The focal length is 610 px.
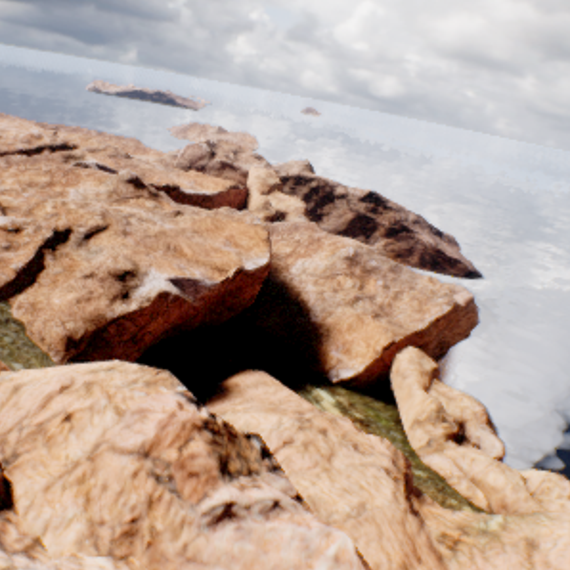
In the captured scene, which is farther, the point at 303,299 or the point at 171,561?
the point at 303,299

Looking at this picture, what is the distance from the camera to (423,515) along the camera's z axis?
116 feet

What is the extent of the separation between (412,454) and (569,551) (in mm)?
16939

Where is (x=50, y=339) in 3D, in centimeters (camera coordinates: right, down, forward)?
(-1487, 337, 3741)

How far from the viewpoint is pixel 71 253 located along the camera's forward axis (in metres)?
46.7

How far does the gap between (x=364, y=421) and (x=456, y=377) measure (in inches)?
808

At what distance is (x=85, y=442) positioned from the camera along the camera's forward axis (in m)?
24.2

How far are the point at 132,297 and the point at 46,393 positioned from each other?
619 inches

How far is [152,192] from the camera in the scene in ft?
225

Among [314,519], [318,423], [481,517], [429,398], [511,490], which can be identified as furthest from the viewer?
[429,398]

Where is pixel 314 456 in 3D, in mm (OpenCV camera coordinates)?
(1340, 9160, 35066)

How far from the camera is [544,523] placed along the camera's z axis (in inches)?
1362

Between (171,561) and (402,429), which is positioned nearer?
(171,561)

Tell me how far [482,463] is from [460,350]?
93.5 ft

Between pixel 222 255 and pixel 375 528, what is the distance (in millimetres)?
28751

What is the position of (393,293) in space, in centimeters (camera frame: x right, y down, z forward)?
(1122, 59, 6902)

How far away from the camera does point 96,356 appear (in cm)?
3886

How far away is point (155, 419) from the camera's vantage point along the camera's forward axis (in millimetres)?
25015

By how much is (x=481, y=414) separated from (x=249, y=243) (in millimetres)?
23946

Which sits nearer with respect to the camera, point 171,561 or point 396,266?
point 171,561

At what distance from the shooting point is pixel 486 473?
46412 millimetres

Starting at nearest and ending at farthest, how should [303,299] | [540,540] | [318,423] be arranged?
1. [540,540]
2. [318,423]
3. [303,299]

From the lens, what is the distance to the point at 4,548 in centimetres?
1971
